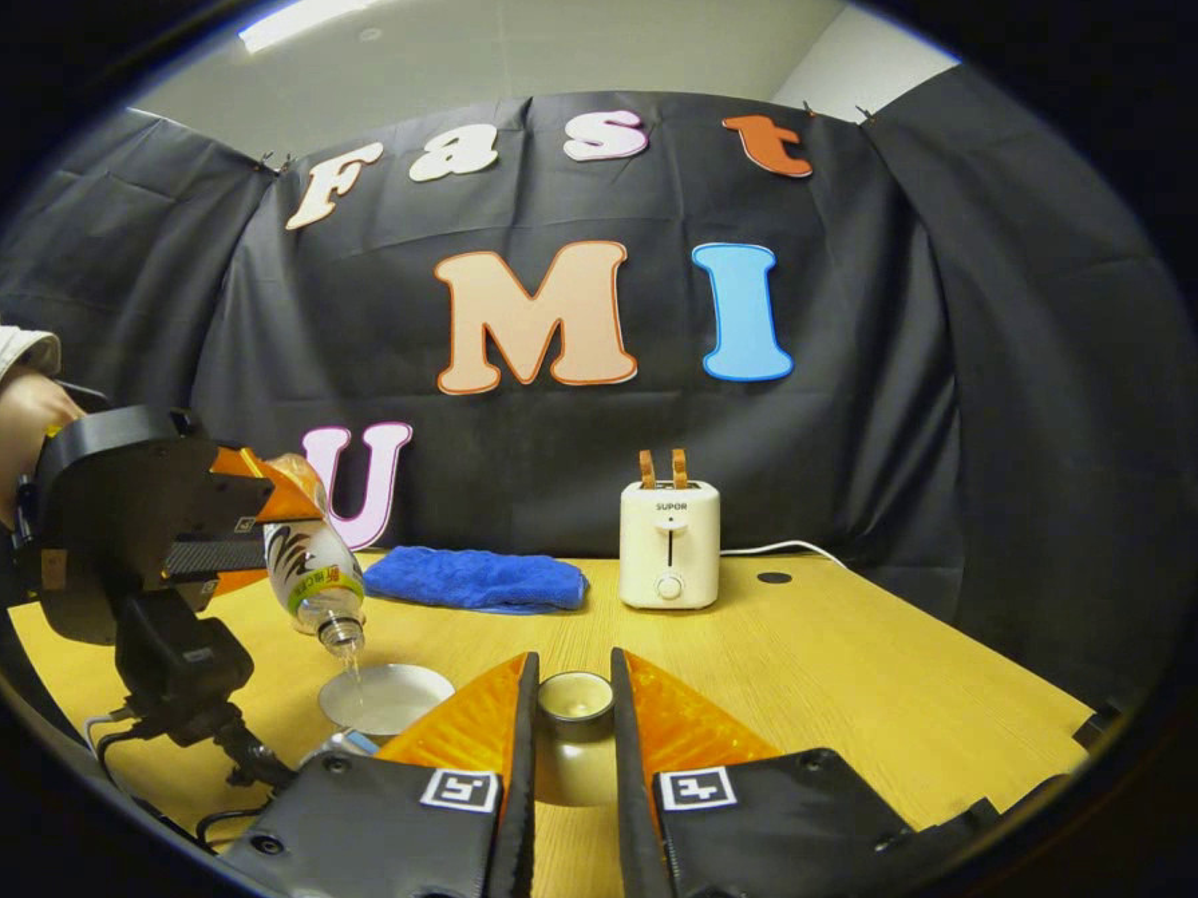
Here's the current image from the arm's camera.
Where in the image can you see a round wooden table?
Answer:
Not in this picture.
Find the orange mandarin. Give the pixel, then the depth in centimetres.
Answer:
Not found.
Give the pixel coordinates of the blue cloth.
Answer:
(474, 576)
